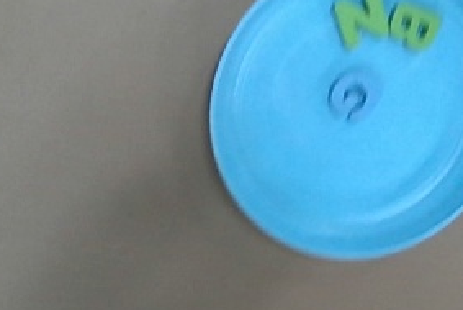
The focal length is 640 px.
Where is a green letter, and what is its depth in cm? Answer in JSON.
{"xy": [354, 17], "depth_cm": 39.1}
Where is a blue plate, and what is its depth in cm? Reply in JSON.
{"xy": [364, 95], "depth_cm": 41.5}
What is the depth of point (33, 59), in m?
0.39
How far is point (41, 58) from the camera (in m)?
0.39
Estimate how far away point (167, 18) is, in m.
0.39
